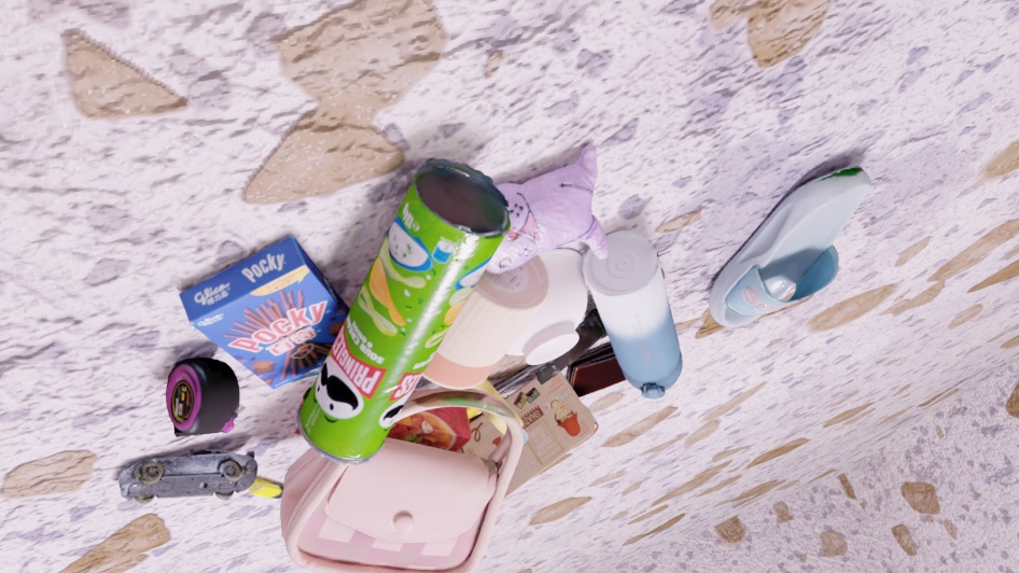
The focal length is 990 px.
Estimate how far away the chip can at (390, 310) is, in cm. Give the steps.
Edges: (475, 169), (330, 459)
True span across the line of sight ≈ 22.5 cm
Span in the image = √((475 − 330)² + (459 − 169)²) = 324 px
Depth = focal length × true span ÷ span in the image = 990 × 22.5 ÷ 324 = 68.8 cm
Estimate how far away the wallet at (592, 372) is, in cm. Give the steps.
Edges: (569, 381), (617, 360)
True span across the line of sight ≈ 6.1 cm
Span in the image = √((617 − 569)² + (381 − 360)²) = 52 px
Depth = focal length × true span ÷ span in the image = 990 × 6.1 ÷ 52 = 116.1 cm
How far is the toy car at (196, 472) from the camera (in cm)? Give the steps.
Edges: (118, 479), (257, 470)
True span across the line of sight ≈ 12.4 cm
Span in the image = √((257 − 118)² + (479 − 470)²) = 139 px
Depth = focal length × true span ÷ span in the image = 990 × 12.4 ÷ 139 = 88.3 cm
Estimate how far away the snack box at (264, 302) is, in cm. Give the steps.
Edges: (230, 265), (313, 373)
True span across the line of sight ≈ 9.6 cm
Span in the image = √((313 − 230)² + (373 − 265)²) = 136 px
Depth = focal length × true span ÷ span in the image = 990 × 9.6 ÷ 136 = 69.9 cm
